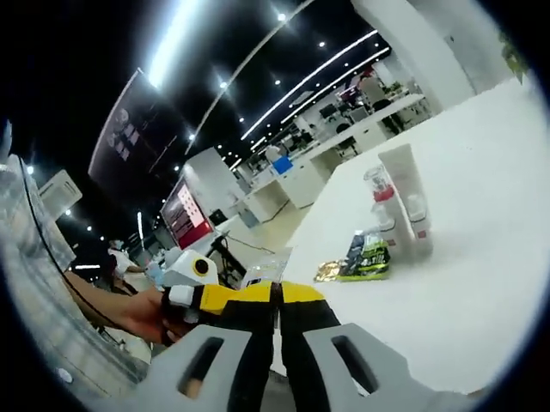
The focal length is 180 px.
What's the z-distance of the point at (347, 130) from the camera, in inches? about 112.5 inches
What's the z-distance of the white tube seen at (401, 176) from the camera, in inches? about 9.1 inches
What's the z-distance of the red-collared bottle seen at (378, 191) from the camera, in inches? about 10.6 inches
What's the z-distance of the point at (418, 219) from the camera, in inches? about 8.3 inches
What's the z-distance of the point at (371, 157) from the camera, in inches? about 33.8 inches
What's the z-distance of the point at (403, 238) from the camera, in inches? about 10.0 inches
